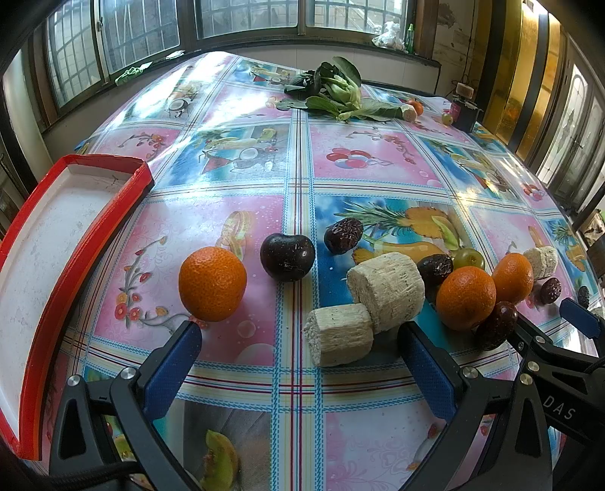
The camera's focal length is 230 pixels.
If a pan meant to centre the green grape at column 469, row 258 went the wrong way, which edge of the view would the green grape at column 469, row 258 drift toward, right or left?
Right
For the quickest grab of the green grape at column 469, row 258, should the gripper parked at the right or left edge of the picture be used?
Right
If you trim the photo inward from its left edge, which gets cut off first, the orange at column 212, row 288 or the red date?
The orange
